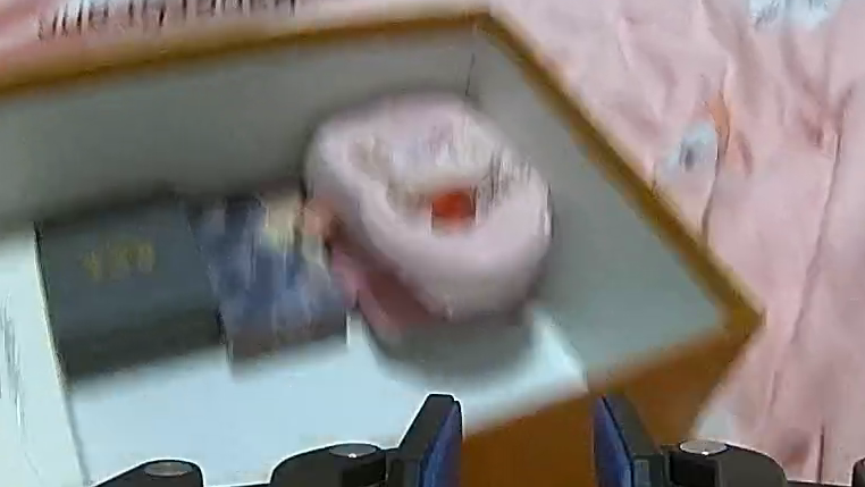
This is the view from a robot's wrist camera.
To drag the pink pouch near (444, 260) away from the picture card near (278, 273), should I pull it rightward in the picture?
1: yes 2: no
1
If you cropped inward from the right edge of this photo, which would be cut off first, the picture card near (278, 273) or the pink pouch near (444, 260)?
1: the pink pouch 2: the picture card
1
